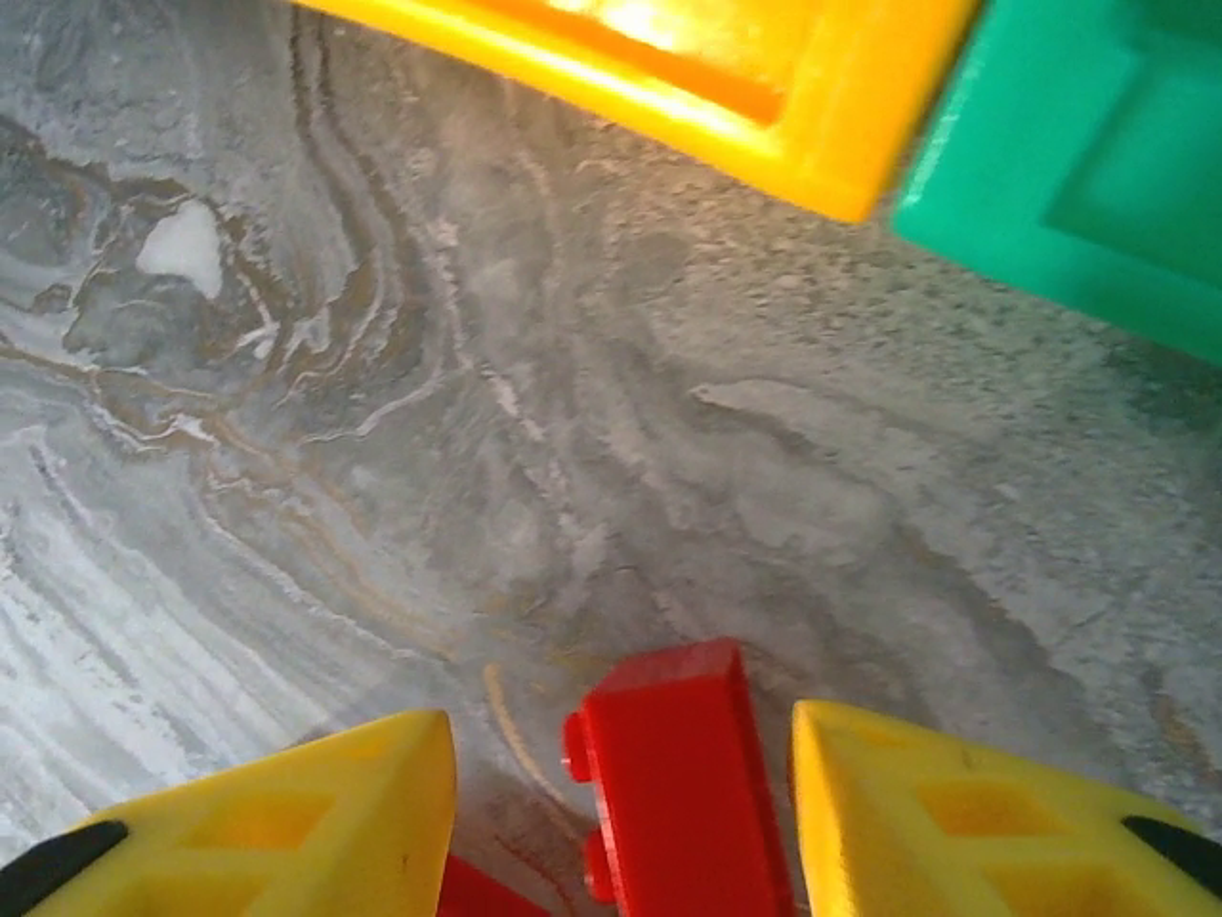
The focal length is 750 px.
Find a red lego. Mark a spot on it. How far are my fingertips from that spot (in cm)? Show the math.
Where the fingertips would meet: pixel (622, 741), depth: about 9.3 cm
Red lego: pixel (678, 784), depth: about 9.3 cm
Ahead = object depth - fingertip depth = 9.3 - 9.3 = 0.0 cm
Right of the fingertips: about 0.7 cm
Down from the fingertips: about 0.5 cm
Straight-line distance = sqrt(ahead^2 + right^2 + down^2) = sqrt(0.0^2 + 0.7^2 + 0.5^2) = 0.9 cm
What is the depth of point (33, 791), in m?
0.150
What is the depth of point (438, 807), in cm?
8.7
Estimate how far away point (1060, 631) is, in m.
0.113
